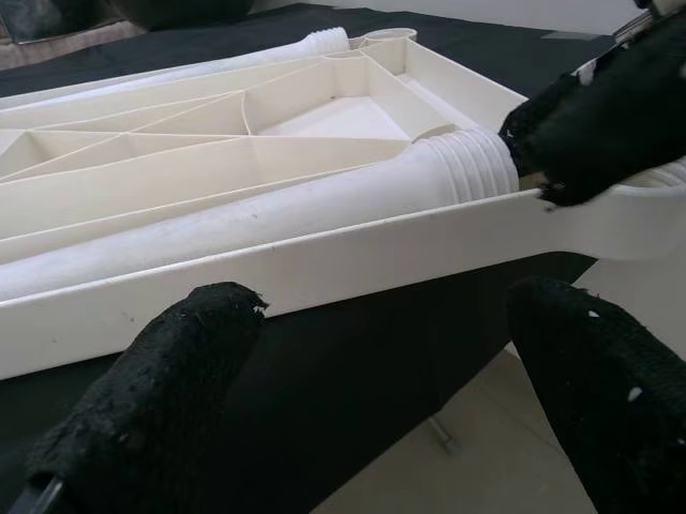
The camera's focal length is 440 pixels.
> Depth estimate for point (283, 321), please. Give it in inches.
7.0 inches
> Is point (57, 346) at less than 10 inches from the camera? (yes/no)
yes
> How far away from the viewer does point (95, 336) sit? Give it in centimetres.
16.3 centimetres
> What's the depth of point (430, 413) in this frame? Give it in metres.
0.222 metres
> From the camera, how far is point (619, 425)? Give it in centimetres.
6.4 centimetres
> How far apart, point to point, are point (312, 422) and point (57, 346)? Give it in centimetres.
10.3 centimetres
